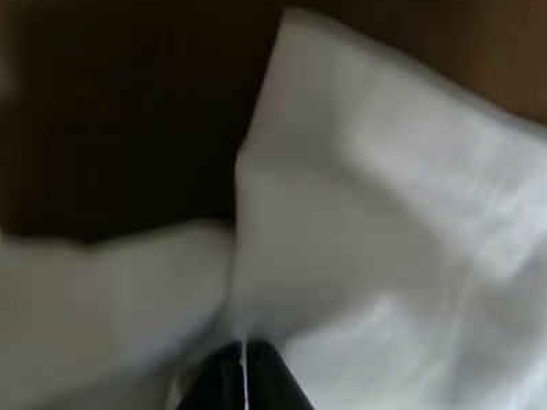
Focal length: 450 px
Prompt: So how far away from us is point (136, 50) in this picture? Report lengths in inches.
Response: 3 inches

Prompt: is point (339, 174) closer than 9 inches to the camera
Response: Yes

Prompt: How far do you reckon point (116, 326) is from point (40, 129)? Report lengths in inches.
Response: 2 inches

